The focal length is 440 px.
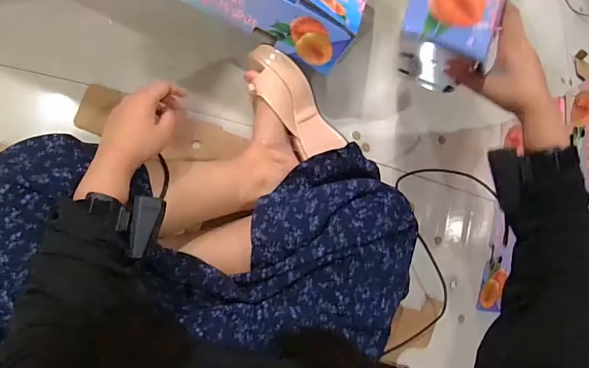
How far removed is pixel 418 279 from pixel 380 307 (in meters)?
0.236

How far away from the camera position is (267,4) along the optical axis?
23.64 inches

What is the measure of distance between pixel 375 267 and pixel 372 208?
0.080 m

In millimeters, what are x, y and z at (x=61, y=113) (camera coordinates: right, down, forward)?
(-381, -118, 643)

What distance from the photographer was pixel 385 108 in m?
0.808

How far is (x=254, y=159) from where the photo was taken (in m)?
0.634

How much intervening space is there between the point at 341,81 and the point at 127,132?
45.4 centimetres

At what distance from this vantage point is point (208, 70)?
70.9 centimetres

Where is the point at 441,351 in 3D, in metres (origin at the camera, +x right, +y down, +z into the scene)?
(0.299, 0.320, 0.781)

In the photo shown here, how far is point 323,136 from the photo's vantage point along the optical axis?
2.271ft

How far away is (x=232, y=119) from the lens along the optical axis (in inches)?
28.08

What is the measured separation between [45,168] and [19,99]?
0.299m

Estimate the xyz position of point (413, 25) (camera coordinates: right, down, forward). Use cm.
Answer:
(12.1, -15.2, 40.0)

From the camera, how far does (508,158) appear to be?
0.433 m

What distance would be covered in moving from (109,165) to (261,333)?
266mm

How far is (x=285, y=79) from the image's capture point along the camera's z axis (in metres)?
0.676

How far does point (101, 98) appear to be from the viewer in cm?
66.4
